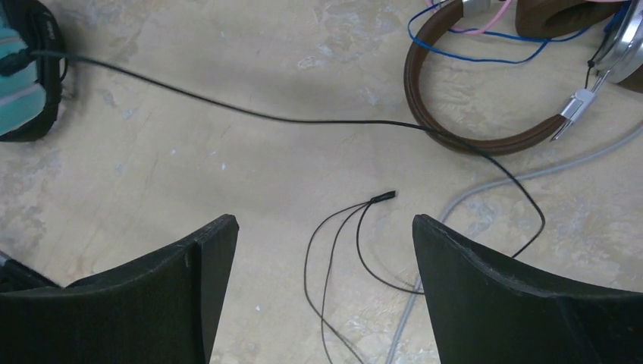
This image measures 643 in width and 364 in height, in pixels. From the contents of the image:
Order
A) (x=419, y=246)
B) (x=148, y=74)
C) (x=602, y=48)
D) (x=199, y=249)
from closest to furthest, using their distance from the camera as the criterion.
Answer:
1. (x=199, y=249)
2. (x=419, y=246)
3. (x=602, y=48)
4. (x=148, y=74)

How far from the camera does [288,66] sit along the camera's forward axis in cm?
36.6

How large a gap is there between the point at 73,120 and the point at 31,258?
0.658 feet

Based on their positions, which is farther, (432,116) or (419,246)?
(432,116)

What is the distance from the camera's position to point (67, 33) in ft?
1.460

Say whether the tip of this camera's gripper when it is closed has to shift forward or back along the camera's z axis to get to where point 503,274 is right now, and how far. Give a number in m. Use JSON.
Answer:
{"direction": "back", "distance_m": 0.069}

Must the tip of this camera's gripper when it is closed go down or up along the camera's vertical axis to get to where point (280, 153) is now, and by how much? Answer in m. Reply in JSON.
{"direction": "up", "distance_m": 0.053}

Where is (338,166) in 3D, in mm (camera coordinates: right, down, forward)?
(11, -22, 349)

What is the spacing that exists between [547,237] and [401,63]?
21.8cm

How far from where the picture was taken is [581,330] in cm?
5.3

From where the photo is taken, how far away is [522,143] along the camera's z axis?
0.909ft

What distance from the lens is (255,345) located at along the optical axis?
1.205 ft

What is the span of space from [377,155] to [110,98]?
35.5cm

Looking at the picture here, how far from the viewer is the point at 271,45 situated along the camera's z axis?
371 mm

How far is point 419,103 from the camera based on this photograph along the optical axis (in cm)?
30.2

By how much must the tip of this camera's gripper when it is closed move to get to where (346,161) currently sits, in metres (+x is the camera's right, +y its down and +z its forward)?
(0.021, -0.043, 0.198)

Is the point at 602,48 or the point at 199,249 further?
the point at 602,48

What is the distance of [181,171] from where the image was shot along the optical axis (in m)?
0.396

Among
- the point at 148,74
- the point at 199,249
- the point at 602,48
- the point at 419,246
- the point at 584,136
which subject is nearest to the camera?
the point at 199,249

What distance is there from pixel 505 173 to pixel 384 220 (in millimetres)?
122

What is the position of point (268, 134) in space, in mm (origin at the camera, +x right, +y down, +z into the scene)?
(-66, -59, 369)

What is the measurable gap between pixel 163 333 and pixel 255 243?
29.0 centimetres

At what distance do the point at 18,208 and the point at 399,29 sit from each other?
55.9 cm

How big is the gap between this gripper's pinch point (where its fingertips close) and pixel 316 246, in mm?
209

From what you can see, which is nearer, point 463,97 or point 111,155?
point 463,97

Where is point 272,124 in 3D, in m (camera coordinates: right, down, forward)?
(-0.062, -0.070, 0.368)

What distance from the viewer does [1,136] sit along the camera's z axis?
1.389 ft
